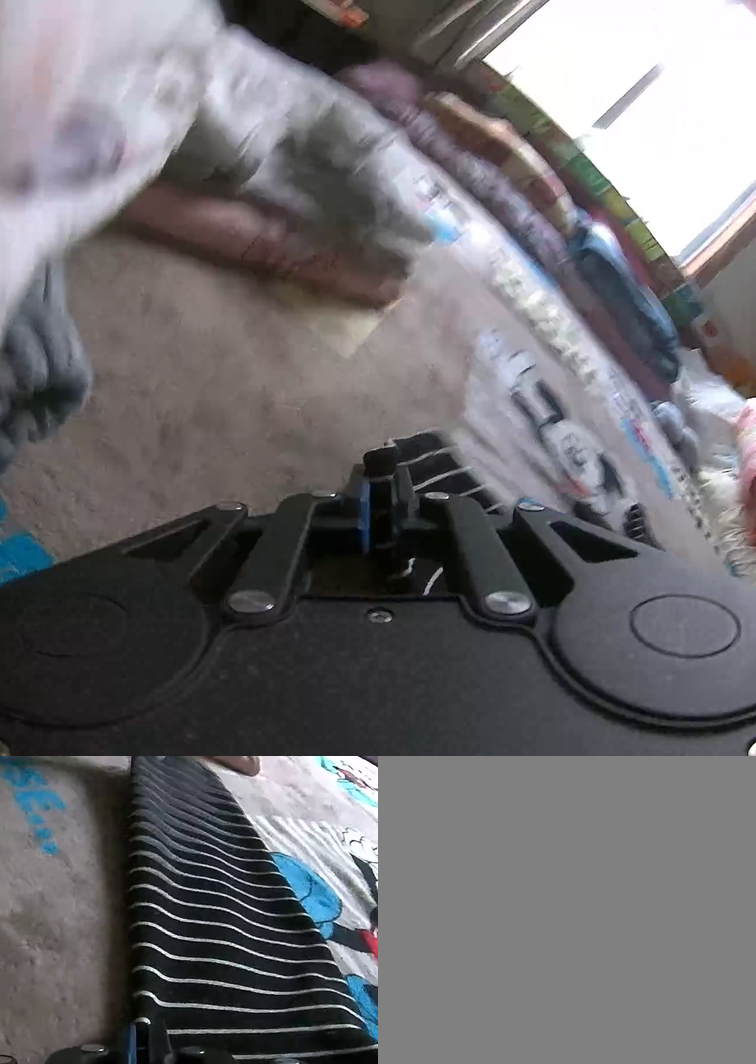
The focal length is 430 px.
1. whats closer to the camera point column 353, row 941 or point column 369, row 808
Point column 353, row 941.
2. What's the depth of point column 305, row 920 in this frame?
265 mm.
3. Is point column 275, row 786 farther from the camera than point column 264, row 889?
Yes.
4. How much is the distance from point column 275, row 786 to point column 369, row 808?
284 mm.
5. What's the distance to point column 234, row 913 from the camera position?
239 mm.
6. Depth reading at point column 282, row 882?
271 mm.
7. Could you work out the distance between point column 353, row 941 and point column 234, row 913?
126 mm.
